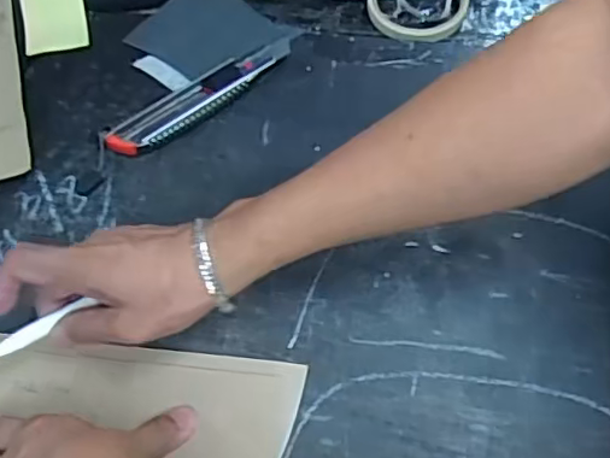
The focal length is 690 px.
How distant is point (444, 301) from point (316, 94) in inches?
8.03

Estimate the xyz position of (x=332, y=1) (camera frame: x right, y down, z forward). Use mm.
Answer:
(25, -211, 637)

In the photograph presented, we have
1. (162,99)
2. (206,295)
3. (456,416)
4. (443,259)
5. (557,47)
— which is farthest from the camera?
(162,99)

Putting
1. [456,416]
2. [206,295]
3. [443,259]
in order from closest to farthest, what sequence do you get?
[206,295] < [456,416] < [443,259]

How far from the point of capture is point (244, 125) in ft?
1.801

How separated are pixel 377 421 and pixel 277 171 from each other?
20.3cm

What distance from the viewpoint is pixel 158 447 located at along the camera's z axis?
41.5 centimetres

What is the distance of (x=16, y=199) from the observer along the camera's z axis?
0.530 m

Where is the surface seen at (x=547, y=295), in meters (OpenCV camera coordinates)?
(0.169, 0.046, 0.475)

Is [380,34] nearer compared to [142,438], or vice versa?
[142,438]

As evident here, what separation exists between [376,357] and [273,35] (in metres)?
0.296

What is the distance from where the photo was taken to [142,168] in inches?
21.13

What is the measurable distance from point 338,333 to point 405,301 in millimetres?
52

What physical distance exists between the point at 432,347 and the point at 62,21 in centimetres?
42.5

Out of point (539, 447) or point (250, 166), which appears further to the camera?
point (250, 166)

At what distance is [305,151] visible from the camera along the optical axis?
539 millimetres

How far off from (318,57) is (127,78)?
0.533 feet

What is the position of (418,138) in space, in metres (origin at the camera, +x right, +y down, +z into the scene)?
(0.059, -0.047, 0.355)

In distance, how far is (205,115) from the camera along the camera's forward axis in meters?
0.552

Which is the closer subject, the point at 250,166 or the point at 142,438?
the point at 142,438

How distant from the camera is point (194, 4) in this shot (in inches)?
24.37

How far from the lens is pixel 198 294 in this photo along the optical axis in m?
0.397

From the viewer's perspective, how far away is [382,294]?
480 millimetres
